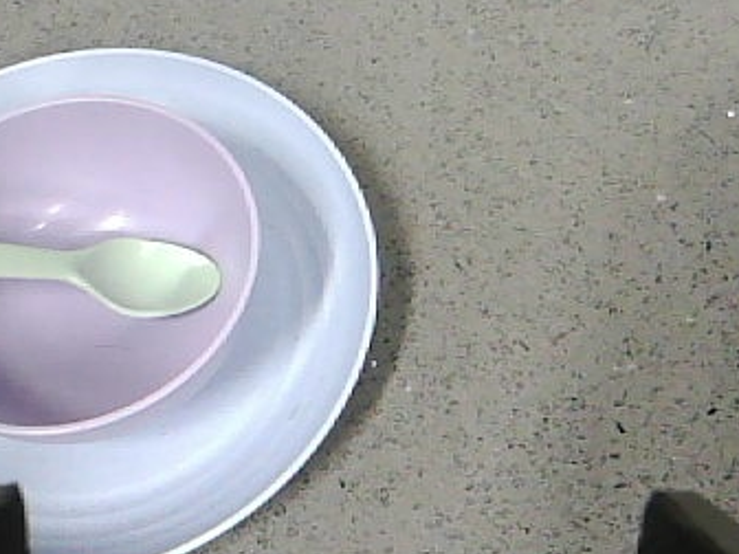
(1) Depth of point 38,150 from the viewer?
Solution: ~40.9 cm
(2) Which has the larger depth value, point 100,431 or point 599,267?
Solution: Point 599,267
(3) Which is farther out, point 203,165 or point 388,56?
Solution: Point 388,56
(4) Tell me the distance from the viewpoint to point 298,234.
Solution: ~41.7 cm
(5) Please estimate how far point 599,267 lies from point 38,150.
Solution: ~21.8 cm
